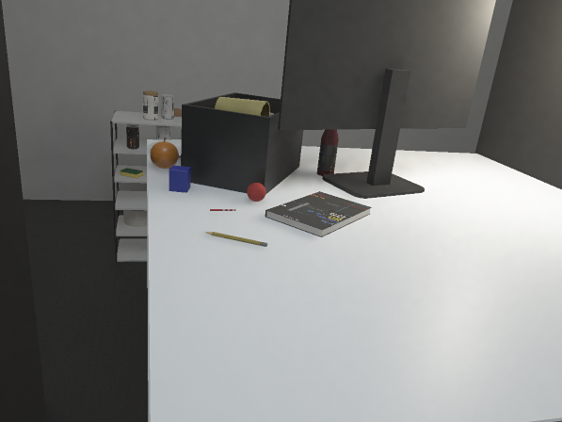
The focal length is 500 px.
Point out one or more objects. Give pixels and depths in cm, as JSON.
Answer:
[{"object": "block", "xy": [179, 179], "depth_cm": 106.6}, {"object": "pencil", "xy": [237, 238], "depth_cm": 85.9}, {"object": "book", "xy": [318, 213], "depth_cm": 98.9}, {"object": "monitor", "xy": [382, 54], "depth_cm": 114.4}]

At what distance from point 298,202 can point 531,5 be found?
3.520 ft

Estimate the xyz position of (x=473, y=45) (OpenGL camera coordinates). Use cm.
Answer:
(48.1, 41.0, -127.6)

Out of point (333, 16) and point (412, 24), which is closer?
point (333, 16)

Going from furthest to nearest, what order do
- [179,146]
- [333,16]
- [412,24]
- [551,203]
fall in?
1. [179,146]
2. [551,203]
3. [412,24]
4. [333,16]

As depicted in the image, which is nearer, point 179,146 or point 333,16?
point 333,16

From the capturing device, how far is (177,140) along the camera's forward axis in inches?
57.69

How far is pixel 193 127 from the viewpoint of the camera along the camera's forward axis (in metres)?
1.103

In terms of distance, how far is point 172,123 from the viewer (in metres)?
2.616

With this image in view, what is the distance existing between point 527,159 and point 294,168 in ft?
2.484

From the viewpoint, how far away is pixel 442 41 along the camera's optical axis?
1.221 m

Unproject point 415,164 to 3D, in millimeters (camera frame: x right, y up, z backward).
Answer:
(409, 140, -1538)

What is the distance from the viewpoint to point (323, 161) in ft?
4.248

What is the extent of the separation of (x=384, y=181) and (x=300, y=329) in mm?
700

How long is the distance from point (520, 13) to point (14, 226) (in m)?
1.628

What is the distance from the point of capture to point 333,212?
1003mm

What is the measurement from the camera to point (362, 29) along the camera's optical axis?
1.097 metres

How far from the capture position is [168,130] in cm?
272.9
